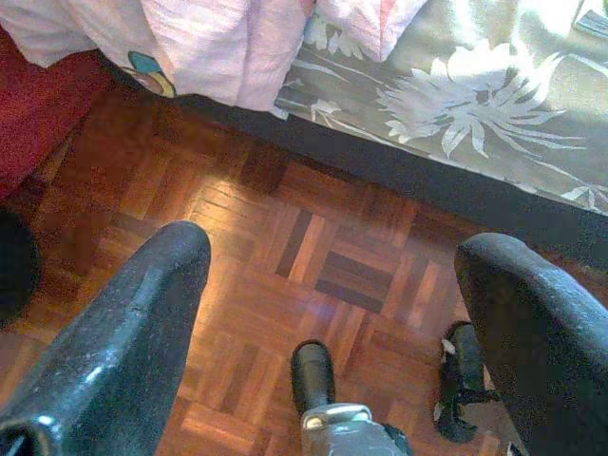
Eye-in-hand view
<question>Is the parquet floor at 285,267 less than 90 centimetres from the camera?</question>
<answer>Yes</answer>
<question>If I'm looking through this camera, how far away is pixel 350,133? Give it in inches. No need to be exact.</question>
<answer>Pixel 350,133 sits about 19 inches away.</answer>
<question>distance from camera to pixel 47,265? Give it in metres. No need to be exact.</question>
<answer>Around 0.67 metres.</answer>
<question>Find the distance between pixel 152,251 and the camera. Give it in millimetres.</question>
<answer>Depth: 79 millimetres.</answer>
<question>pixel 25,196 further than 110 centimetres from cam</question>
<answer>No</answer>
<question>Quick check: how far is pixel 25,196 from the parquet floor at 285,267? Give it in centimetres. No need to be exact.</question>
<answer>I'd say 48 centimetres.</answer>
